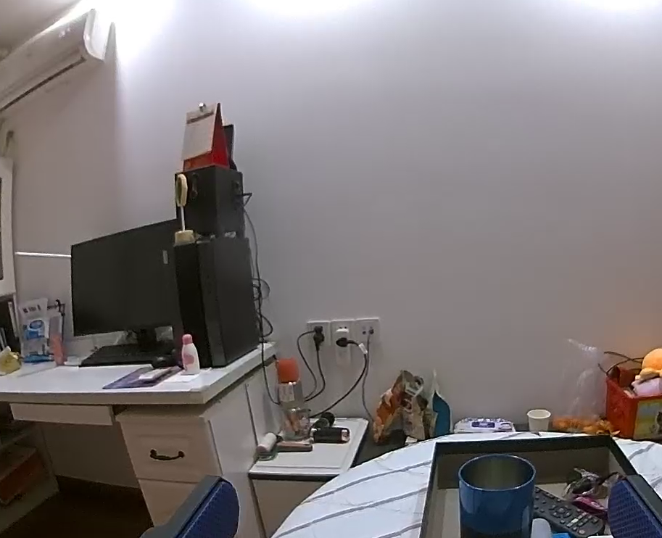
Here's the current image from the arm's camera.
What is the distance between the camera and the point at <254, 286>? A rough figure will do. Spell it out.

One hundred fifty-four centimetres

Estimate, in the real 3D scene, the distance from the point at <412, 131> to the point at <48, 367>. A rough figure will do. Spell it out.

One hundred sixty-two centimetres

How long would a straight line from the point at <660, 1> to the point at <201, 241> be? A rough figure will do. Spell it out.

One hundred eighty-eight centimetres

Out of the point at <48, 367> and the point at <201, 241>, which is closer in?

The point at <201, 241>

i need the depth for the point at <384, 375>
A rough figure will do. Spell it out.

One hundred forty-five centimetres

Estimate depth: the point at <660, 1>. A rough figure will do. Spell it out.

One hundred seventeen centimetres

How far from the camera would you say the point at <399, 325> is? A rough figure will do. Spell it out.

One hundred forty-four centimetres

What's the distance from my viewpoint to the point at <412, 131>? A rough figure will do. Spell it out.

One hundred forty-one centimetres

